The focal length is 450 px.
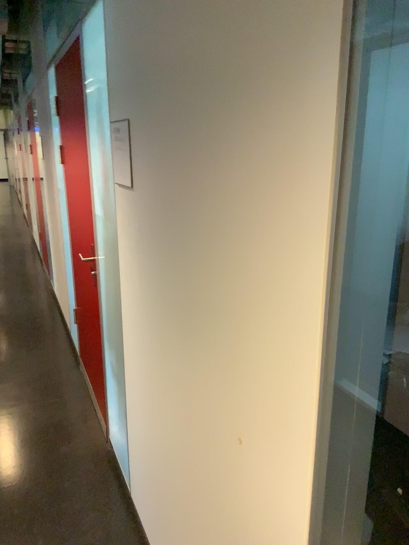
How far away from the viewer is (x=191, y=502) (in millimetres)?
1275

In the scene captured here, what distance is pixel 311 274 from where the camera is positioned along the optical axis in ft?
2.05

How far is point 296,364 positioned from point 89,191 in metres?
1.93

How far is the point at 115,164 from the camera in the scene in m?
1.70

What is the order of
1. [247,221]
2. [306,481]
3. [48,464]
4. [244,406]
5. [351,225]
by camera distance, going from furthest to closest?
[48,464] > [244,406] > [247,221] > [306,481] > [351,225]

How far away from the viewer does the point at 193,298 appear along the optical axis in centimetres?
106

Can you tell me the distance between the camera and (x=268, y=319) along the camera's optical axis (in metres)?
0.75

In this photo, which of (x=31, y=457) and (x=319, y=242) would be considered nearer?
(x=319, y=242)

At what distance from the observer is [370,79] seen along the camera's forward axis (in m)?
0.53

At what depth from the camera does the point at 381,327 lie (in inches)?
25.0

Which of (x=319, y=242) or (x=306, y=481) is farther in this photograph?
(x=306, y=481)

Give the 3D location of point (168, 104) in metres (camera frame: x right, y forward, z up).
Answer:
(-0.08, 1.09, 0.39)

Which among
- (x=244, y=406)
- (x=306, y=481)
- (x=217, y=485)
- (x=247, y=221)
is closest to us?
(x=306, y=481)

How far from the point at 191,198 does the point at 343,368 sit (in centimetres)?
53

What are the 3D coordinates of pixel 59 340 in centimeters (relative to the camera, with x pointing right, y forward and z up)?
(-123, 387, -64)

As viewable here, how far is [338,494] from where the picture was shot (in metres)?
0.70

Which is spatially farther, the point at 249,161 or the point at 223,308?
the point at 223,308

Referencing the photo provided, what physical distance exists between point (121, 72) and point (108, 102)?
20cm

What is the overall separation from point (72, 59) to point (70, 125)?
1.11ft

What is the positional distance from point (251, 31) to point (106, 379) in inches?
77.5

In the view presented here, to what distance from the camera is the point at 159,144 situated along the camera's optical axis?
1.18 meters

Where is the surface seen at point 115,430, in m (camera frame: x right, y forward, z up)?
(-0.46, 2.32, -0.84)

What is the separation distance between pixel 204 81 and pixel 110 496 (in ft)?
6.50
